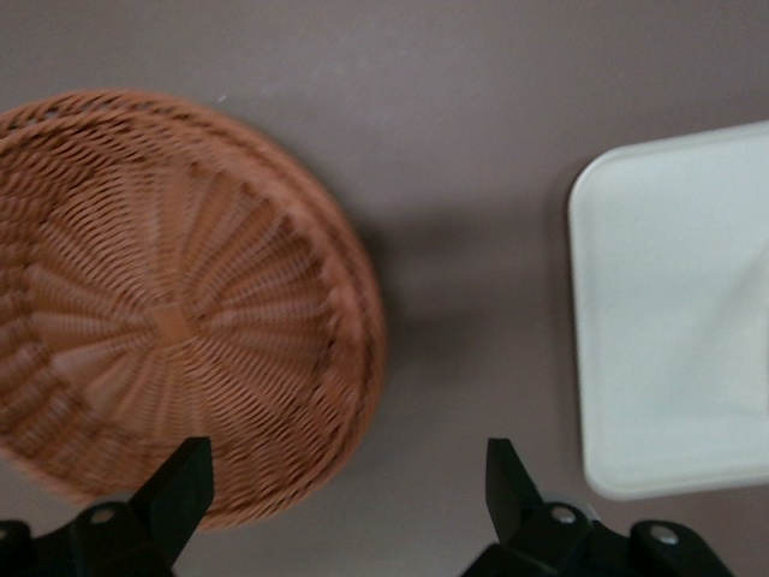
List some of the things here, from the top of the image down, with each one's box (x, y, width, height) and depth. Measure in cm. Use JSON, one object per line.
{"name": "brown wicker basket", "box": [0, 91, 384, 437], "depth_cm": 31.8}
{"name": "white plastic tray", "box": [570, 123, 199, 376], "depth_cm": 31.4}

